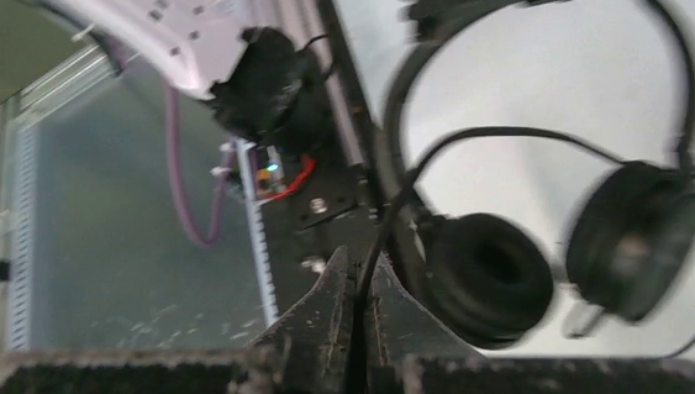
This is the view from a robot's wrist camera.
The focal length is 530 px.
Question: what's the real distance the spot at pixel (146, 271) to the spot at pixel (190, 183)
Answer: 10.8 cm

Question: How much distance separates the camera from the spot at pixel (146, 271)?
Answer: 59.1 cm

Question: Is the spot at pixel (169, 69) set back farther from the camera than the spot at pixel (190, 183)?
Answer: no

